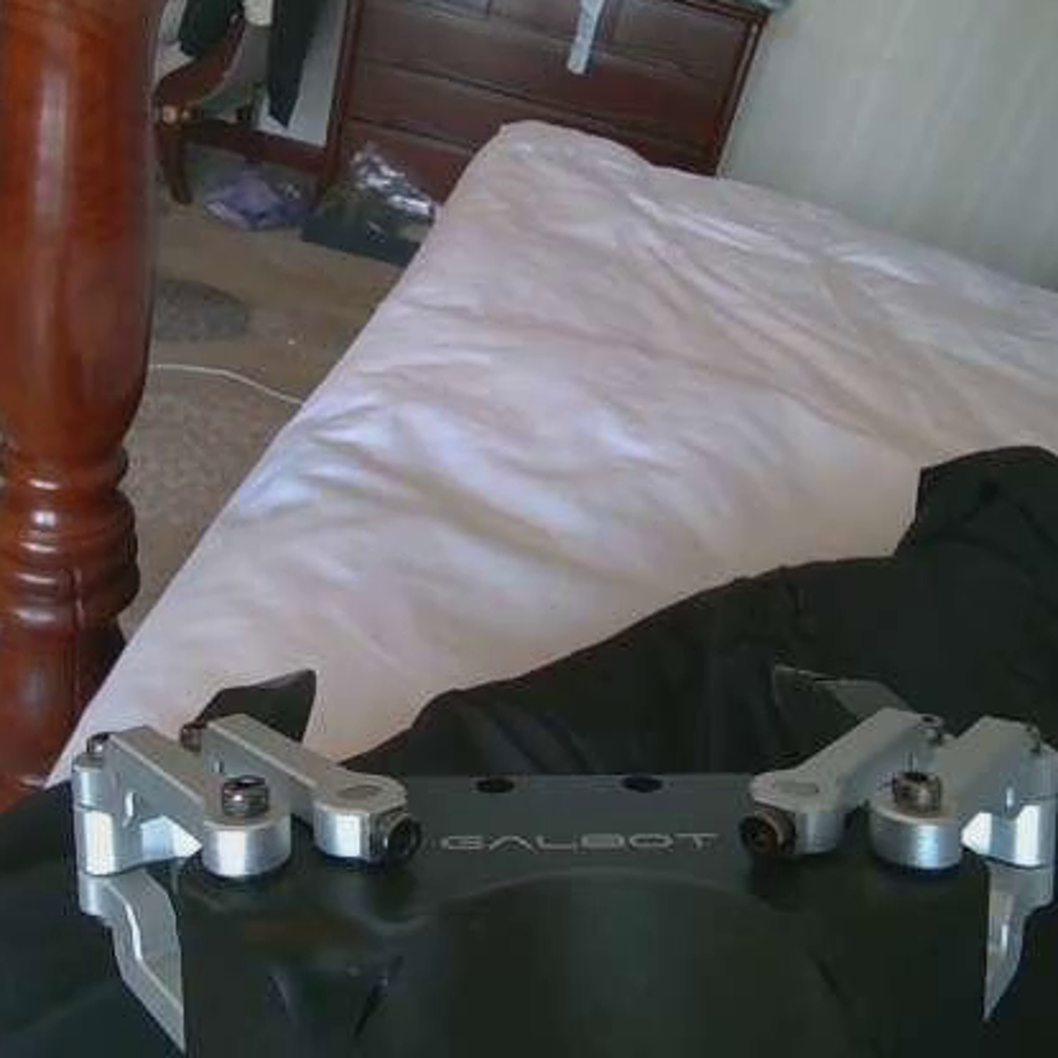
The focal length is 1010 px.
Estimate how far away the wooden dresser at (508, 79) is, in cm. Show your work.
Actual size ≈ 115.8 cm
Edges: (344, 36), (726, 137)
Size in the image = √((726 - 344)² + (137 - 36)²) = 395 px
Depth = focal length × actual size / size in the image = 1010 × 115.8 / 395 = 296.1 cm
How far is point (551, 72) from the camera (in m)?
2.912
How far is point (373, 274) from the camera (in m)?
2.745
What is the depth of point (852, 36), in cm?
323.9
